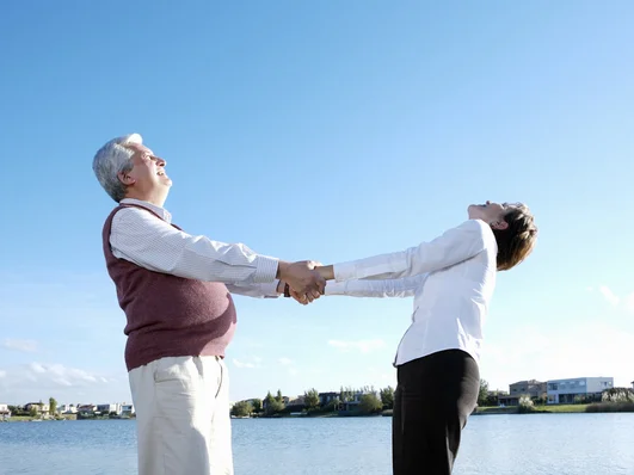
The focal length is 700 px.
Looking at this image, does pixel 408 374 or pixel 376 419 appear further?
pixel 376 419

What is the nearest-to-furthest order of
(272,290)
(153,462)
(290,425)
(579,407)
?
(153,462), (272,290), (290,425), (579,407)

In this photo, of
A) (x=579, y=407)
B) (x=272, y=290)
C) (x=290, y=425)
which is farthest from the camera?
(x=579, y=407)

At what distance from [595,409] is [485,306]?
7884cm

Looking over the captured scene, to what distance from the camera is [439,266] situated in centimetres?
306

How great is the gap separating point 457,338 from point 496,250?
21.9 inches

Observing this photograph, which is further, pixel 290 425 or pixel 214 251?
pixel 290 425

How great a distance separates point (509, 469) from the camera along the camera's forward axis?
21.8 m

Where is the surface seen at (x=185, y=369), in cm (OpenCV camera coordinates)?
(-53, 53, 280)

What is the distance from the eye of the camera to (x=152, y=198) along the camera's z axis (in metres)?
3.27

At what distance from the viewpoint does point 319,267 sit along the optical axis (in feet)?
11.0

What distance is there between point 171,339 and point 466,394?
1.24 meters

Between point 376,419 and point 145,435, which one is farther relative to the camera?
point 376,419

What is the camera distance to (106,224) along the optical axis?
3.08 meters

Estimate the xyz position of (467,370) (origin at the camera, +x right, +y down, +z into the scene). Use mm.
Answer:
(629, 557, 2908)

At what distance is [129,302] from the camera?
2.97m

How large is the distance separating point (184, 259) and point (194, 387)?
52 cm

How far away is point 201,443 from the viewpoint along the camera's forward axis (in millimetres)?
2762

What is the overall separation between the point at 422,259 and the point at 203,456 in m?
1.24

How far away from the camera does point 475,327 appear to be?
9.93 ft

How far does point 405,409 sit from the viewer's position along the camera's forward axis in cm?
294

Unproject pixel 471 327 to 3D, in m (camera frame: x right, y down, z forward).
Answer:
(0.66, 0.39, 3.00)

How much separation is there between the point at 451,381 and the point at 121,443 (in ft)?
133
